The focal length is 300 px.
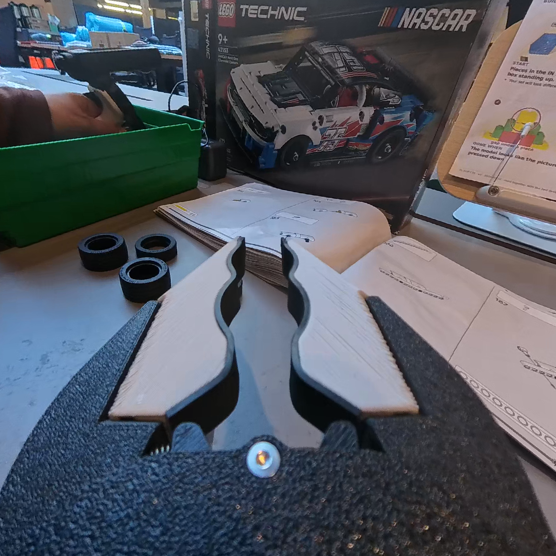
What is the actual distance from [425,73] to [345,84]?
0.10 meters

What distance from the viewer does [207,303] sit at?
93mm

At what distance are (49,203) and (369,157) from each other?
15.48 inches

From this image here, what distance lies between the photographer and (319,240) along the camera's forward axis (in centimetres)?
31.4

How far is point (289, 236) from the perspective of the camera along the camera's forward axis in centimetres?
31.5

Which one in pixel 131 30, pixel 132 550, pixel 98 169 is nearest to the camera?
pixel 132 550

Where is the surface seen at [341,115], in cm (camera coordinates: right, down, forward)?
(8.5, -22.6, 40.3)

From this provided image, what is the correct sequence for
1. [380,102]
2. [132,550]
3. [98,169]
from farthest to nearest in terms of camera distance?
[380,102]
[98,169]
[132,550]

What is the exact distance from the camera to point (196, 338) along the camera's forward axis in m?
0.08

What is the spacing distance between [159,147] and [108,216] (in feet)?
0.38

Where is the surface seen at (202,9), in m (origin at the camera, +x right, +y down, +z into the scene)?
(-0.122, -0.431, 0.455)

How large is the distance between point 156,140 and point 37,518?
0.42 meters

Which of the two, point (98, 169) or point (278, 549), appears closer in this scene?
point (278, 549)

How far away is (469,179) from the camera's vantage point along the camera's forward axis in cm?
40.4

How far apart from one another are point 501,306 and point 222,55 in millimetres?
536

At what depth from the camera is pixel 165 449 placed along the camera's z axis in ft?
0.20

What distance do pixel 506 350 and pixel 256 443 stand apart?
0.939 feet

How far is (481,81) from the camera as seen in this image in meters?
0.40

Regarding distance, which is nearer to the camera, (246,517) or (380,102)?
(246,517)

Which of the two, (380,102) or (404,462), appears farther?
(380,102)

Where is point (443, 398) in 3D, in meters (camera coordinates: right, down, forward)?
(0.037, 0.027, 0.069)

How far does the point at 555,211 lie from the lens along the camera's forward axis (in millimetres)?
360

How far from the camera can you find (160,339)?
0.08m
